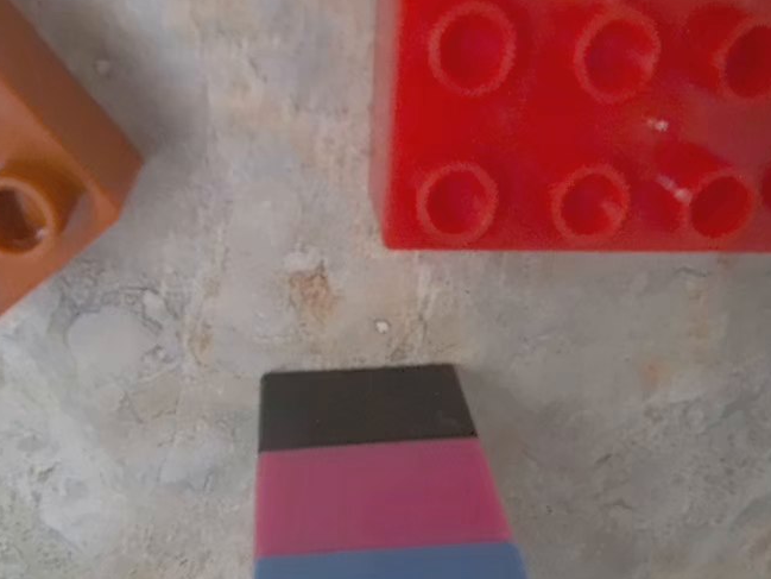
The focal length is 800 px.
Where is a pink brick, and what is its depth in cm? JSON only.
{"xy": [395, 492], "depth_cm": 10.5}
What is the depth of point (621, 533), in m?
0.15
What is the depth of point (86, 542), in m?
0.14
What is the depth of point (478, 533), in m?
0.10
